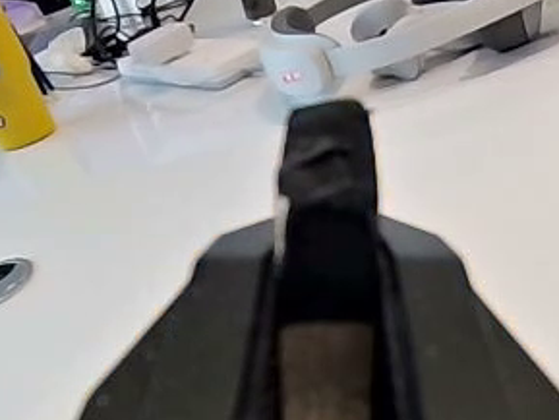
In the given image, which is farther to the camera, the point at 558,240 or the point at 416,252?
the point at 558,240

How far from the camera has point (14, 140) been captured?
69.3 centimetres

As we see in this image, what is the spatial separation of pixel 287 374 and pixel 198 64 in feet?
2.132

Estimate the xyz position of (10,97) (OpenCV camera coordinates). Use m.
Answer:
(-0.297, -0.124, 0.669)

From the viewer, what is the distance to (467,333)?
69 mm

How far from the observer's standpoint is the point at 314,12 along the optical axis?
626mm

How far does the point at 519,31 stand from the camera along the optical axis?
0.507 metres

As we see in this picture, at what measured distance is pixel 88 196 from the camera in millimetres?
514

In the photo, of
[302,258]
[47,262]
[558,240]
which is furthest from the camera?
[47,262]

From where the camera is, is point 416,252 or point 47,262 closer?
point 416,252

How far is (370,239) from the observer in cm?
8.1

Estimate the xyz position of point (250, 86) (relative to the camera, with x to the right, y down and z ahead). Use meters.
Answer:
(-0.032, -0.138, 0.655)

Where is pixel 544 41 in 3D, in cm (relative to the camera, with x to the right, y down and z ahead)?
(23.9, -15.2, 51.9)

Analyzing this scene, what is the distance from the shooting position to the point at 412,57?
1.709ft

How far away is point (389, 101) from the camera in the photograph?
50.8 centimetres

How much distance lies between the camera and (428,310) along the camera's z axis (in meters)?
0.072

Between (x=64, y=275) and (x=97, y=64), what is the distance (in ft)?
2.054

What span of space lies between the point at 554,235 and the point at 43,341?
292mm

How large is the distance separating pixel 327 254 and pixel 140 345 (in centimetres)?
2.7

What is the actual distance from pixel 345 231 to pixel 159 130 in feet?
1.832

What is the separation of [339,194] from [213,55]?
66.1 cm

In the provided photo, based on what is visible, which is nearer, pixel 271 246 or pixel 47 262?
pixel 271 246

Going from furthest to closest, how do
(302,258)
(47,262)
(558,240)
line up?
1. (47,262)
2. (558,240)
3. (302,258)
